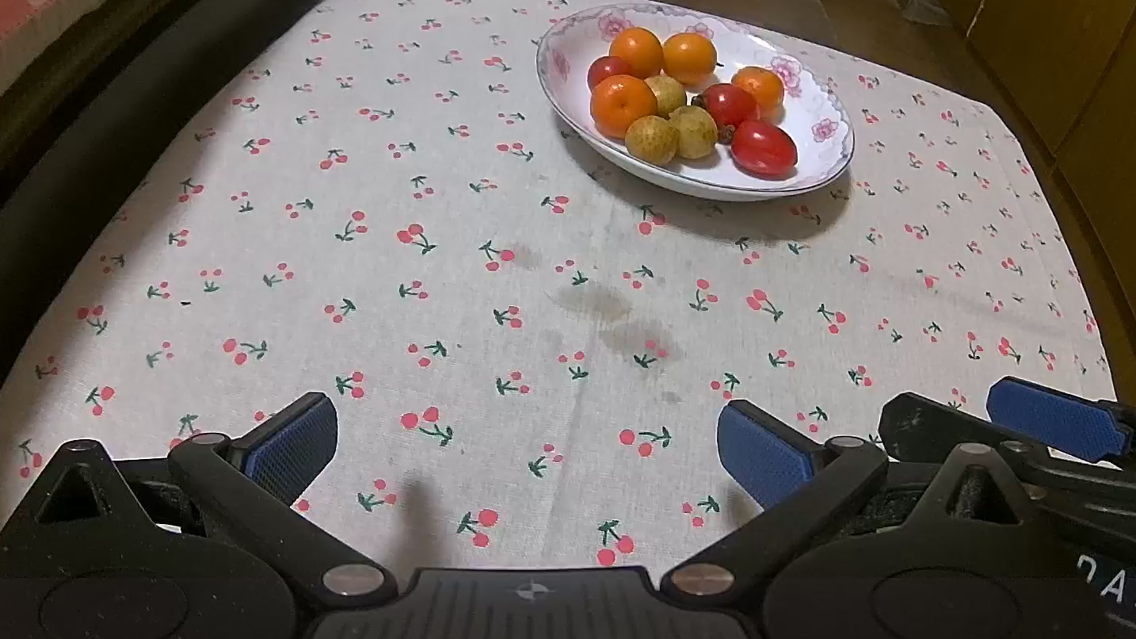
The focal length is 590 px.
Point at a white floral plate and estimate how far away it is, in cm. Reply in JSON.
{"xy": [817, 122], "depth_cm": 31.7}
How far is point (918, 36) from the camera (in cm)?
113.3
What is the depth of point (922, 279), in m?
0.273
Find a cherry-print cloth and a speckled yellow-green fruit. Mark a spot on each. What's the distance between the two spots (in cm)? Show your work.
Cherry-print cloth: at (526, 330), depth ≈ 23.6 cm
Speckled yellow-green fruit: at (649, 140), depth ≈ 27.4 cm
Offset across the image ≈ 10.3 cm
Depth offset = 27.4 − 23.6 = 3.8 cm
Total distance = √(offset across the image² + depth offset²) = √(10.3² + 3.8²) = 11.0 cm
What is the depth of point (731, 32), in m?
0.359
